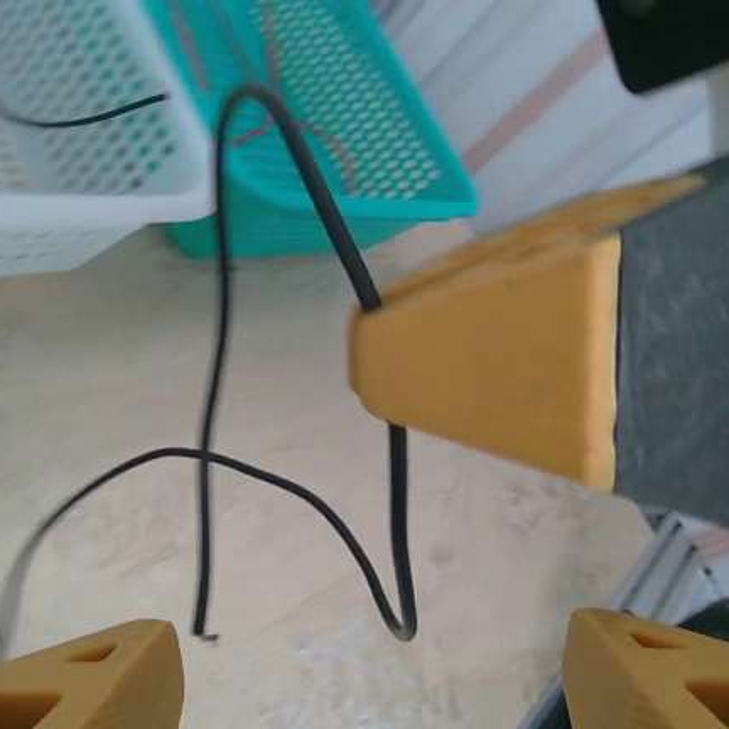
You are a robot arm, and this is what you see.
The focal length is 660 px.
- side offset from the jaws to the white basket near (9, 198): Left by 13.7 cm.
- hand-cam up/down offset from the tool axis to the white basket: Up by 3.2 cm.
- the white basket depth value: 24.9 cm.
